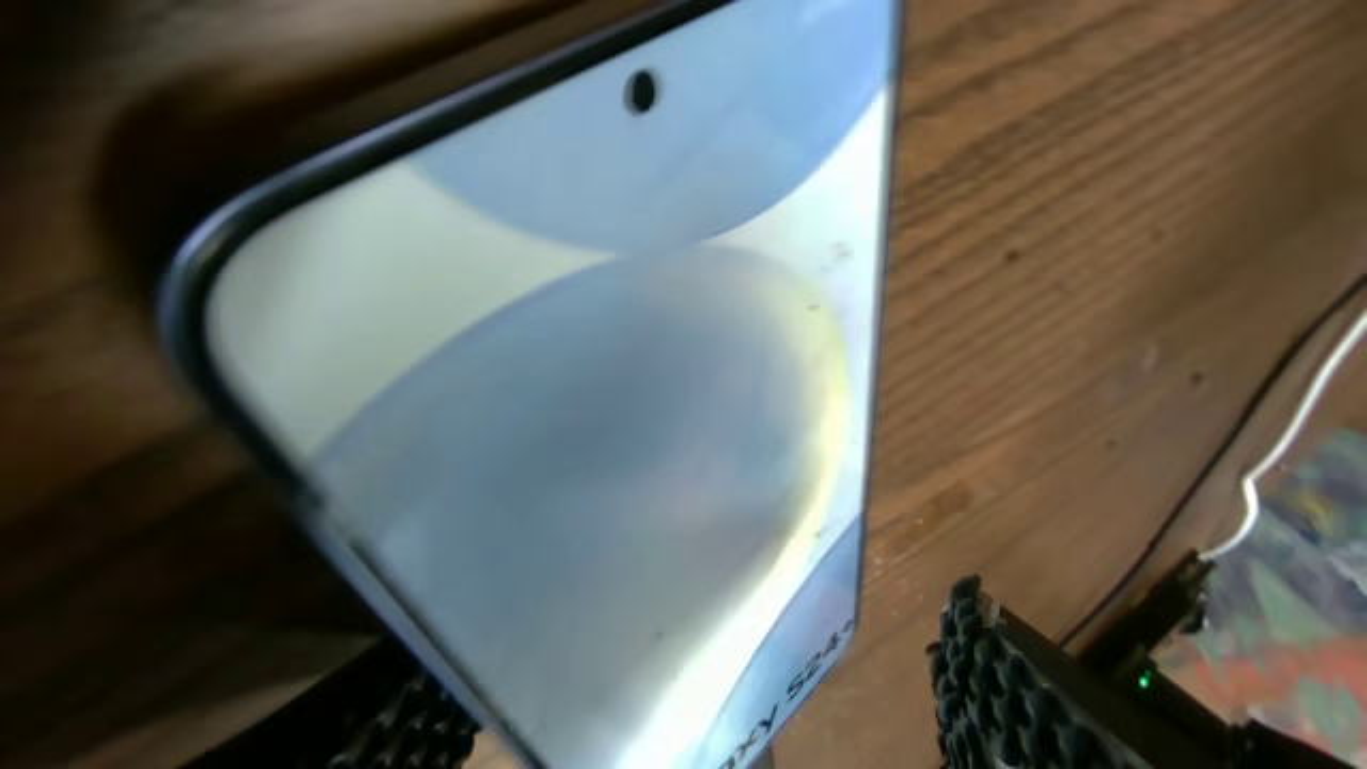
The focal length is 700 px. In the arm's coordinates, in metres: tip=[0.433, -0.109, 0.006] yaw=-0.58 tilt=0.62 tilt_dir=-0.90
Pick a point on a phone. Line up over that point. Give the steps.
Phone: at (520, 321)
Going straight down, the gripper lands at: (651, 595)
Gap right in the picture ~ -0.013 m
Gap up in the picture ~ 0.050 m
Picture right, in the arm's axes = (cos(yaw), sin(yaw)) = (cos(-0.58), sin(-0.58)) = (0.836, -0.548)
Picture up, in the arm's axes = (-sin(yaw), cos(yaw)) = (0.548, 0.836)
Move = gap right * picture right + gap up * picture up = -0.013 * (0.836, -0.548) + 0.050 * (0.548, 0.836) = (0.017, 0.049) m
Target = tip + move = (0.433, -0.109) + (0.017, 0.049) = (0.450, -0.060) m
Distance to move = sqrt(0.017**2 + 0.049**2) = 0.052 m
Lined up already (within 0.02 m)? 0.052 >= 0.02, so no
